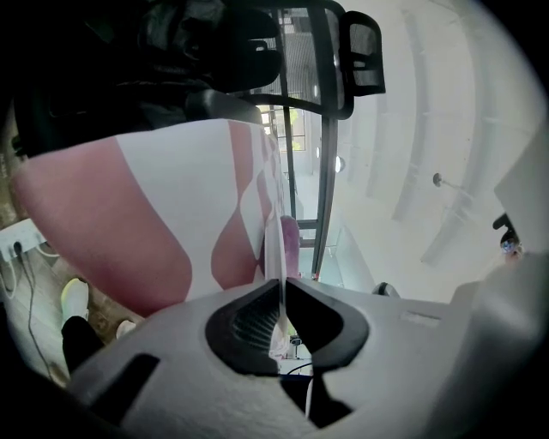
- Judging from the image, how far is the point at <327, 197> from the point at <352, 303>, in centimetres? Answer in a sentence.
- From the point at <327, 197> to the point at <352, 303> it is 77.6 cm.
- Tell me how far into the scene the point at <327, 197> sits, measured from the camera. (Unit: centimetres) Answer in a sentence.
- The range from the camera to the point at <327, 197> is 76.5 cm.
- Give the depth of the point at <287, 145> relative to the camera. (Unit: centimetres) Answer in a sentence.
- The camera is separated from the point at <287, 145> by 63.3 cm.
